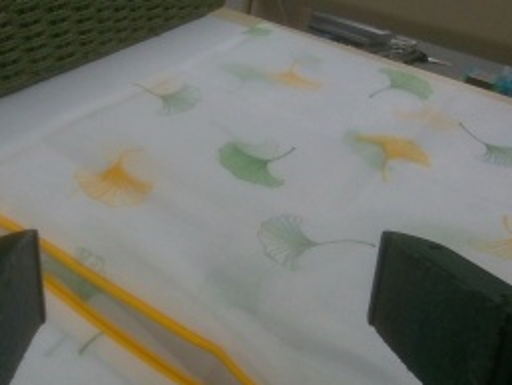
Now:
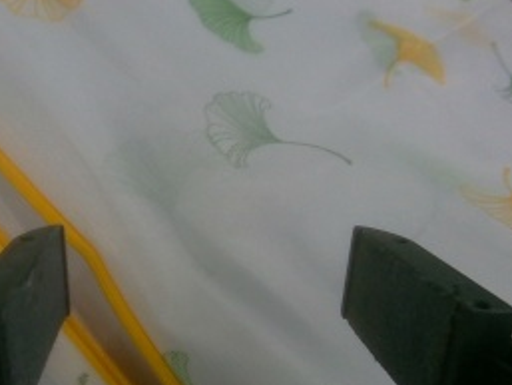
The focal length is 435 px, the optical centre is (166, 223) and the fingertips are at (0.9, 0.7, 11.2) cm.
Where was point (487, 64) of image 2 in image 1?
[461, 141]
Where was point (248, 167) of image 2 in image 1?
[300, 268]
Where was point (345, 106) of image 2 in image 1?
[358, 205]
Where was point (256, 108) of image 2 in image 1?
[292, 225]
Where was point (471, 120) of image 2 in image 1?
[463, 187]
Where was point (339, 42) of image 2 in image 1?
[338, 160]
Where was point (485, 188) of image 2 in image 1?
[490, 236]
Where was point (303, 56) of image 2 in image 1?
[314, 178]
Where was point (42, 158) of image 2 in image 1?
[162, 297]
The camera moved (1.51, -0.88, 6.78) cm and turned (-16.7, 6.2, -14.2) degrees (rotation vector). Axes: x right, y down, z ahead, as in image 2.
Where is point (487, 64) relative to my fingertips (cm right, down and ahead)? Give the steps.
Same point in image 1: (461, 141)
Lens distortion: small
Corrected for the turn = (461, 141) rotated by (16.7, -6.2, 14.2) degrees = (442, 84)
Parallax in x = 442 − 487 = -45 px
Pixels from centre = 442 − 166 = 276 px
Depth = (focal length × move right − pixels from centre × move ahead) / parallax = (435 × 1.51 − 276 × 6.78) / (-45) = (656.85 − 1871.28) / (-45) = -1214.43 / (-45) = 27.0 cm
Right of the camera ≈ 20.2 cm
Down from the camera ≈ -9.9 cm
Offset = (right, down, depth) − fingertips = (20.2, -9.9, 27.0) − (0.9, 0.7, 11.2) = (19.3, -10.6, 15.8) cm
Between the fingers? no
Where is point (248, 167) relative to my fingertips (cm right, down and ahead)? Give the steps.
Same point in image 1: (300, 268)
Lens distortion: small
Corrected for the turn = (300, 268) rotated by (16.7, -6.2, 14.2) degrees = (251, 167)
Parallax in x = 251 − 248 = 3 px, too small to triangulate
Depth by eye ≈ 17.4 cm
Right of the camera = (x − centre x) × depth / focal length = (248 − 166) × 17.4 / 435 = 3.3 cm
Down from the camera = (y − centre y) × depth / focal length = (167 − 223) × 17.4 / 435 = -2.2 cm
Offset = (right, down, depth) − fingertips = (3.3, -2.2, 17.4) − (0.9, 0.7, 11.2) = (2.4, -2.9, 6.2) cm
Between the fingers? no
